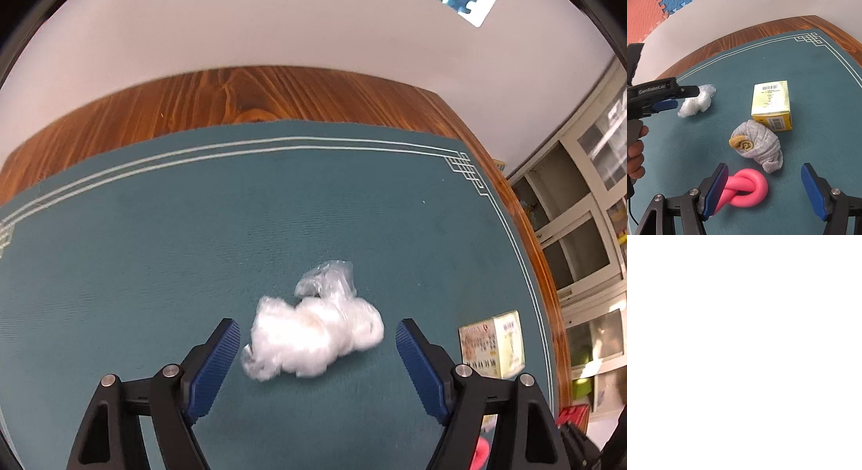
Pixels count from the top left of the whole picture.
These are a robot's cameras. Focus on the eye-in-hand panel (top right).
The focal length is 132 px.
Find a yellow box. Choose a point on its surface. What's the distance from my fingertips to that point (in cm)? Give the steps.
Where the fingertips would meet: at (765, 167), depth ≈ 12.9 cm
Yellow box: at (772, 105), depth ≈ 14.9 cm
Forward = object depth - fingertip depth = 14.9 - 12.9 = 2.0 cm
Right of the fingertips ≈ 0.9 cm
Down from the fingertips ≈ -6.6 cm
Distance = √(forward² + right² + down²) = √(2.0² + 0.9² + (-6.6)²) = 7.0 cm
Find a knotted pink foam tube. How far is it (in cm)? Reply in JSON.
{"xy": [749, 190], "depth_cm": 14.2}
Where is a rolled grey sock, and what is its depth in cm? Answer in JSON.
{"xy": [761, 145], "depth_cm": 14.1}
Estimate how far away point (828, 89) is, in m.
0.193
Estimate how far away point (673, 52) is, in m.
0.421
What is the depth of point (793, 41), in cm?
28.0
